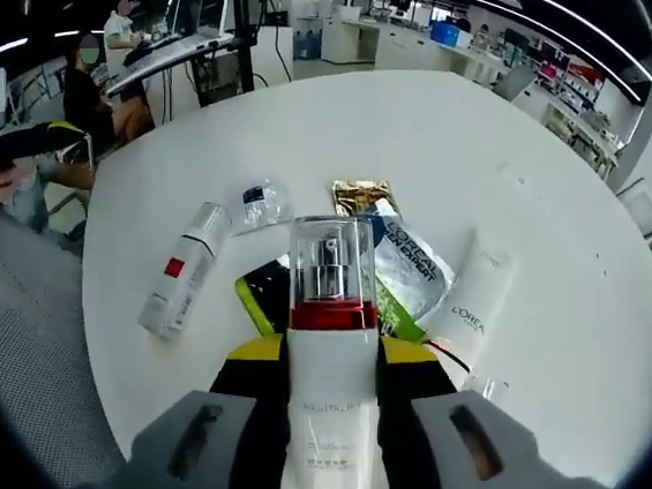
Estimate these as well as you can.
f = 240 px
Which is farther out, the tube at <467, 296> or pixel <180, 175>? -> pixel <180, 175>
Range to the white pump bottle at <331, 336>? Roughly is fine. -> 9 cm
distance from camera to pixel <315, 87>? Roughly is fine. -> 43 cm
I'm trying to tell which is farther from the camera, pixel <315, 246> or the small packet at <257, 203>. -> the small packet at <257, 203>
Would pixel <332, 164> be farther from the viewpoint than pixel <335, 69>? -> no
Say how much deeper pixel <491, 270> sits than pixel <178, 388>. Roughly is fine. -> 5 cm
